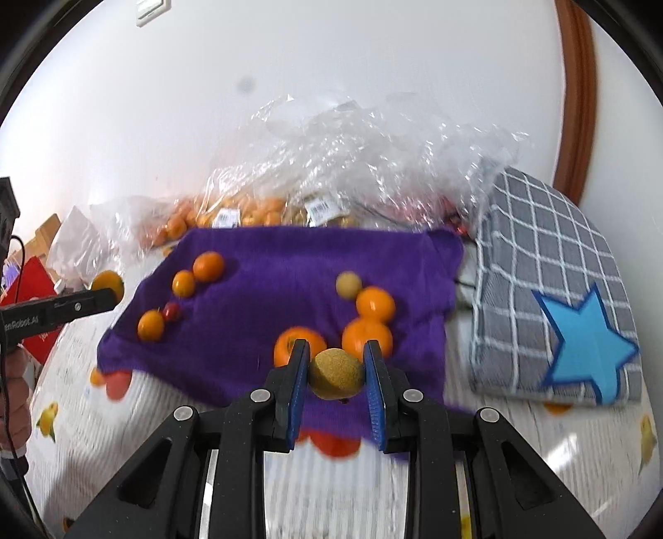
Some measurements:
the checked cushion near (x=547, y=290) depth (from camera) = 20.6 cm.
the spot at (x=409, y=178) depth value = 29.8 cm.
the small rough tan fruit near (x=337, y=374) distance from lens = 10.0 cm.
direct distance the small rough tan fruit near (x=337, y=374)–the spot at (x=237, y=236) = 27.6 cm.
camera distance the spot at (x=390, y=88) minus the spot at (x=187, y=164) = -9.8 cm.
